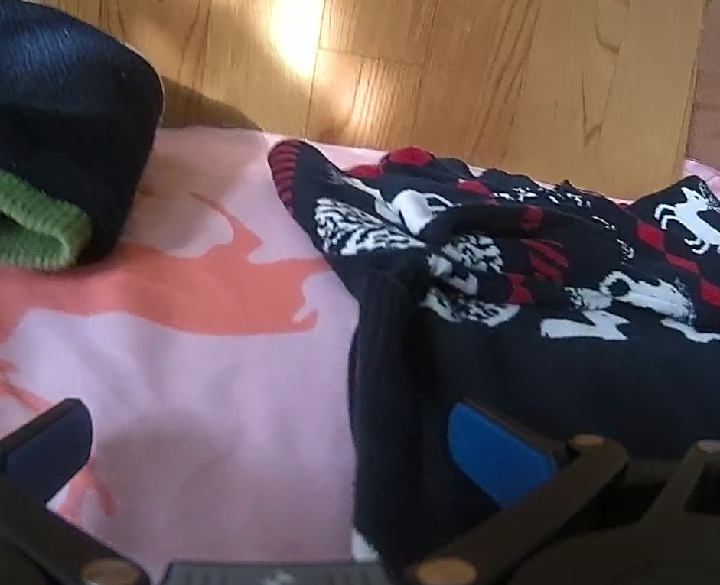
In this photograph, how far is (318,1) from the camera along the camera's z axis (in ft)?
1.306

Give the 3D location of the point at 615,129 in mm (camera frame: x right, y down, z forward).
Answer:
(244, -147, 480)

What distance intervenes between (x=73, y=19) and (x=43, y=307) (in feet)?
0.646

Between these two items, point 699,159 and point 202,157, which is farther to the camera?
point 699,159

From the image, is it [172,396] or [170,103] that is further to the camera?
[170,103]

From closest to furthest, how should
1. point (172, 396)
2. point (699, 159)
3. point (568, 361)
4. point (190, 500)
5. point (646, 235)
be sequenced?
1. point (190, 500)
2. point (172, 396)
3. point (568, 361)
4. point (646, 235)
5. point (699, 159)

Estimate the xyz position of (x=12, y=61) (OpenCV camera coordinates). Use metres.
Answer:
(-0.182, -0.124, 0.244)

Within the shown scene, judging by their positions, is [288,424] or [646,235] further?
[646,235]

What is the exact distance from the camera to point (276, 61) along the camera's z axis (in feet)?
1.378

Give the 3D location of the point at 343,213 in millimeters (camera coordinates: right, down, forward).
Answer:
(-7, -37, 266)

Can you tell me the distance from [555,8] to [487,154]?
5.71 inches

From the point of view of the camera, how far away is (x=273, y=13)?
399 millimetres

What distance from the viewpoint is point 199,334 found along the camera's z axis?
203 millimetres

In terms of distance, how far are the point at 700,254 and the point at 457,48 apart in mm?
249

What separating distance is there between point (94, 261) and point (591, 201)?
1.014 ft

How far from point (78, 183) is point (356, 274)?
123 millimetres

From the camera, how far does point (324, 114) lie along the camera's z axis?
447 millimetres

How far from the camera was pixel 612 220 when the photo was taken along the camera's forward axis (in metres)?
0.350

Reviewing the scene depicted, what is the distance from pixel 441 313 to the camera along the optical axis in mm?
222

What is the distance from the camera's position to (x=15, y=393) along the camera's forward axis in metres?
0.154

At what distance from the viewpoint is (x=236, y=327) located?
0.212m

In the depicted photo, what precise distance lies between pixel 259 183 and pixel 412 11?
20.3cm

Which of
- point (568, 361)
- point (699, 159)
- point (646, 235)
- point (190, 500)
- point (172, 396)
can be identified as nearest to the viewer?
point (190, 500)
